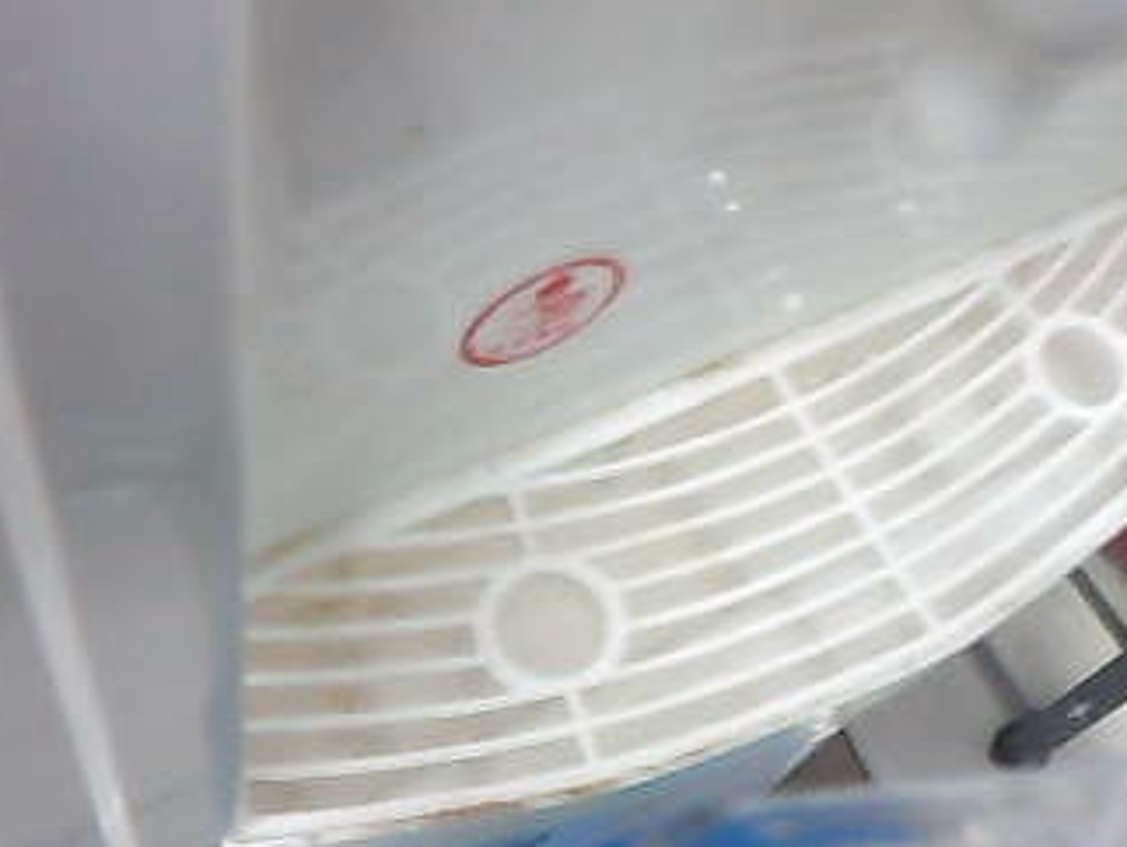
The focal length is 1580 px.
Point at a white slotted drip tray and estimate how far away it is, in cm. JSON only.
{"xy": [747, 551], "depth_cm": 28.1}
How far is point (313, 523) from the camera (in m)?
0.250
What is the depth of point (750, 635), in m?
0.275
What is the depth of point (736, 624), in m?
0.275
